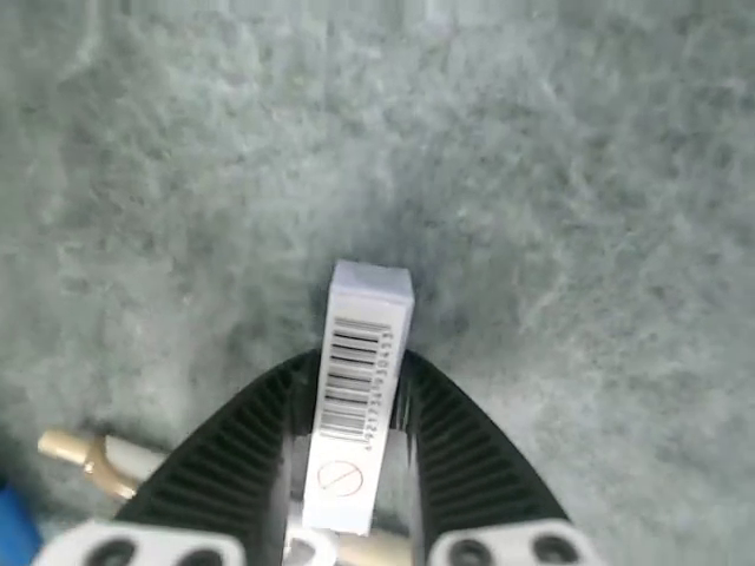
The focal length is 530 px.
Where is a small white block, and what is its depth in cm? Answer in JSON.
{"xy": [368, 316], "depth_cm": 10.2}
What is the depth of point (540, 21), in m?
0.093
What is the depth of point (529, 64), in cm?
9.6
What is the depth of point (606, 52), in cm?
9.5
